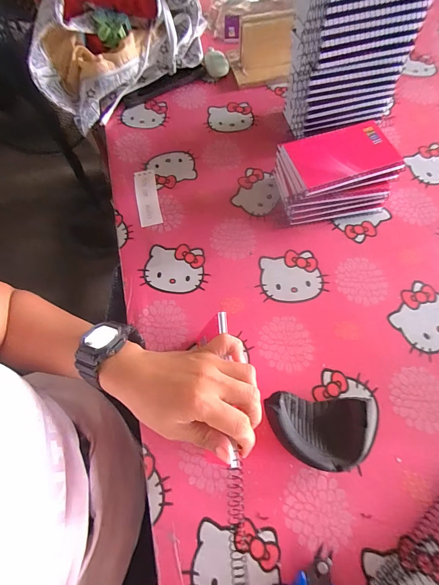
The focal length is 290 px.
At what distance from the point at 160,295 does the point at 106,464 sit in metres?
0.204

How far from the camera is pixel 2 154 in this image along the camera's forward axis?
139.5cm

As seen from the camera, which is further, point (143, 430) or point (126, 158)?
point (126, 158)

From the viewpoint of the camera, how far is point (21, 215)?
55.53 inches

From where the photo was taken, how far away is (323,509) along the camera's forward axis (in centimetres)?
28.3

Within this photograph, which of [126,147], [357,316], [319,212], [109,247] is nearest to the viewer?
[357,316]

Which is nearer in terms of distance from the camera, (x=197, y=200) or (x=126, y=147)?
(x=197, y=200)

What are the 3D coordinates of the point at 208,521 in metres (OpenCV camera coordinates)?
(-0.011, 0.220, 0.283)

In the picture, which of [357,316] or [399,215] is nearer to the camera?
[357,316]

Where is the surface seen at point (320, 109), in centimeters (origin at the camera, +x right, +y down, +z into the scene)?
(14.6, -26.6, 42.8)

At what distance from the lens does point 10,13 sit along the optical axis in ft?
2.478

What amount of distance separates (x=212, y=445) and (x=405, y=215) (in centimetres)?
40.0

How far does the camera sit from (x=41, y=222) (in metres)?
1.406

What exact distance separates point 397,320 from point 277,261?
0.528 feet

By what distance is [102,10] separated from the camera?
1.647 ft

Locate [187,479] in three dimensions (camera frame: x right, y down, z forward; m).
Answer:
(-0.032, 0.189, 0.297)

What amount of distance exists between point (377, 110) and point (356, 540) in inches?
21.53

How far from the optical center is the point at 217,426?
223mm

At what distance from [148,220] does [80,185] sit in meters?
1.128

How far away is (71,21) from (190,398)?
2.015 feet

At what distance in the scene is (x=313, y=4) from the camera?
1.017ft

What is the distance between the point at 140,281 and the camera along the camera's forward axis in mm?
389

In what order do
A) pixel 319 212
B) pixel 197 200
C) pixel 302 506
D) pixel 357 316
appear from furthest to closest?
pixel 197 200 > pixel 319 212 > pixel 357 316 > pixel 302 506
